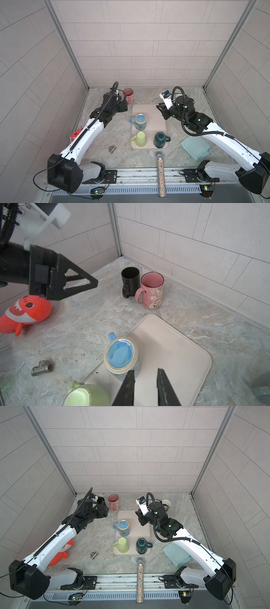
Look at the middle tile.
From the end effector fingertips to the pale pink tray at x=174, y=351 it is 0.330 m.
